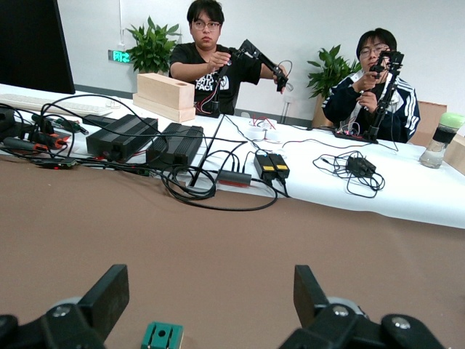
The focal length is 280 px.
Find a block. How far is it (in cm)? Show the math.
Pixel: (167, 91)
Endpoints: (137, 82), (193, 99)
Apparent size = sqrt((193 - 137)**2 + (99 - 82)**2) = 59 px
Physical size ~ 26.2 cm
Distance = focal length * physical size / apparent size = 280 * 26.2 / 59 = 124.3 cm
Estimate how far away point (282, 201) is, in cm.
73.0
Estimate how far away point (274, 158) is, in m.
0.908
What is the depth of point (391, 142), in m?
1.329
